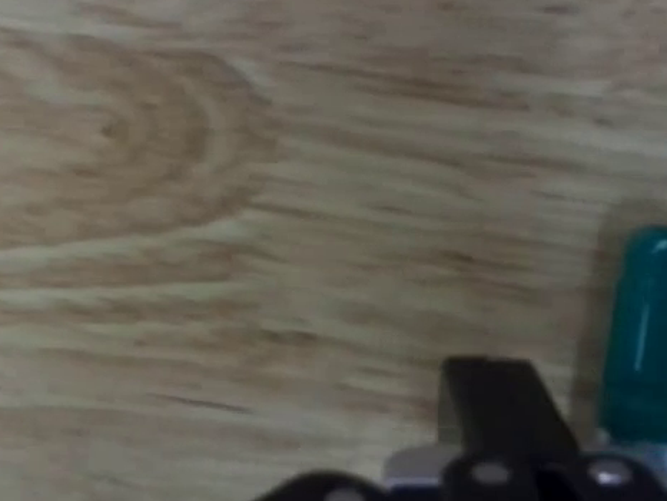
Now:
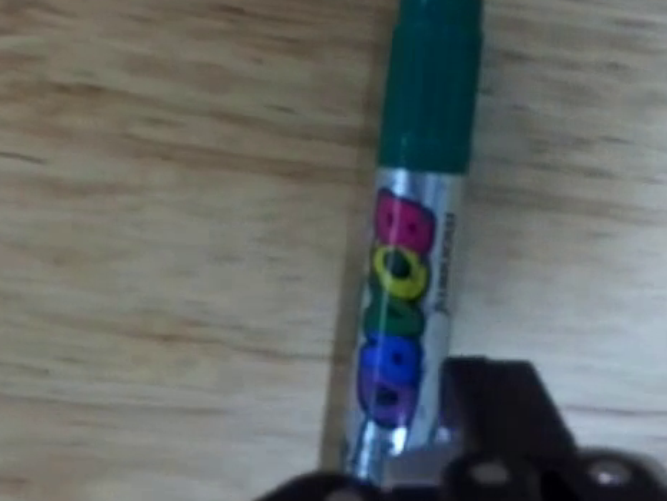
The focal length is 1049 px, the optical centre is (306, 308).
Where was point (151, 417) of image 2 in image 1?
out of view
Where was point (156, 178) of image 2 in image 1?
[370, 431]
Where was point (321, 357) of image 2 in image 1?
out of view
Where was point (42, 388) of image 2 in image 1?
out of view
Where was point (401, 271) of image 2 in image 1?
out of view
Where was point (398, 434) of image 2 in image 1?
out of view
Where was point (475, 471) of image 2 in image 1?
on the gripper
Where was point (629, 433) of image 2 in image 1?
out of view
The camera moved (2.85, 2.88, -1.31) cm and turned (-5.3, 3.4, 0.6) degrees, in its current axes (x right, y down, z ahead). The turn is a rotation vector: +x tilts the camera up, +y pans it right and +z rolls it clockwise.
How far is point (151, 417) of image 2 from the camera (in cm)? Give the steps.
In image 1: out of view, so can't triangulate
Depth by eye ≈ 20.8 cm
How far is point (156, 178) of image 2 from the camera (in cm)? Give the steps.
In image 1: (370, 431)
Lens distortion: small
Corrected for the turn = (370, 431) rotated by (5.3, -3.4, -0.6) degrees = (308, 333)
Parallax in y = 333 - 178 = 155 px
Pixels from centre = 333 - 308 = 25 px
Depth = (focal length * move down - pixels from centre * move ahead) / parallax = (1049 * 2.88 - 25 * (-1.31)) / 155 = (3021.12 - (-32.75)) / 155 = 3053.87 / 155 = 19.7 cm
